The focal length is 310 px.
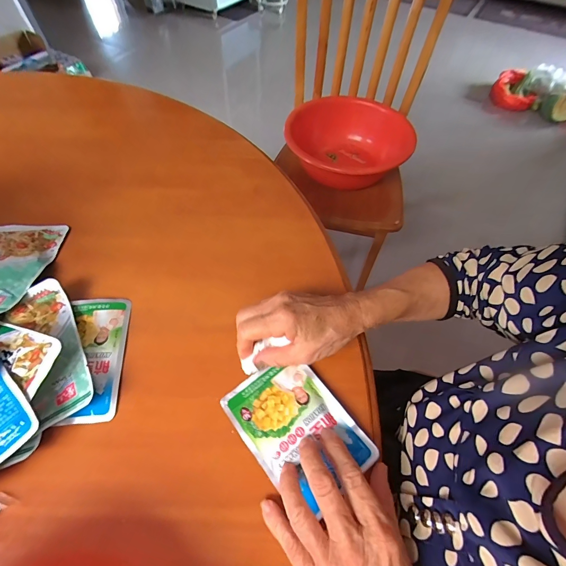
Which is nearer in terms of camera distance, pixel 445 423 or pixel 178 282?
pixel 445 423

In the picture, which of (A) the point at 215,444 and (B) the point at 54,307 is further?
(B) the point at 54,307

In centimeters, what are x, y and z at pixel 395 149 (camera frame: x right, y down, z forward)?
(34.0, -40.4, 93.1)

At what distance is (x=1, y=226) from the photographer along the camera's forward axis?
402 mm

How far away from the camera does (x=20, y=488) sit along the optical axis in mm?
256

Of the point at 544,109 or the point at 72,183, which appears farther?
the point at 544,109

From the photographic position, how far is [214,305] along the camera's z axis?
1.169 feet

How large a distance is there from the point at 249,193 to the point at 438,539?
16.72 inches

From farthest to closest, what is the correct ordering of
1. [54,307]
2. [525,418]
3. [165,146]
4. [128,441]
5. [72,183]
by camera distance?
1. [165,146]
2. [72,183]
3. [54,307]
4. [128,441]
5. [525,418]

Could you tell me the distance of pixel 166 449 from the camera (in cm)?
27.5

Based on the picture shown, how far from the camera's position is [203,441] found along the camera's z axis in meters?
0.280

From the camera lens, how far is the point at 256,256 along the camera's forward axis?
39.8 cm

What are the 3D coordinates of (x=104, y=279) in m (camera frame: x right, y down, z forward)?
(-0.213, -0.005, 0.368)

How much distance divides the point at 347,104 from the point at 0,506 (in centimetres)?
113.1

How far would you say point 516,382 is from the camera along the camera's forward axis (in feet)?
0.706

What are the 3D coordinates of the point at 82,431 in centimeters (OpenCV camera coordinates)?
(-18.1, 13.4, 27.9)

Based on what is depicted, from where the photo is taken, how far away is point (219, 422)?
288 mm

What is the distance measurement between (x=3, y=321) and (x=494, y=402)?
443 millimetres

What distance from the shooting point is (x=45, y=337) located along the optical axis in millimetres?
285

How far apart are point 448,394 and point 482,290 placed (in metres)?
0.124

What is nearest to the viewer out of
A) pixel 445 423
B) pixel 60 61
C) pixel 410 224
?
pixel 445 423

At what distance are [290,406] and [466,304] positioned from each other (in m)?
0.220

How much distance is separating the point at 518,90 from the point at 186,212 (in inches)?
103.07
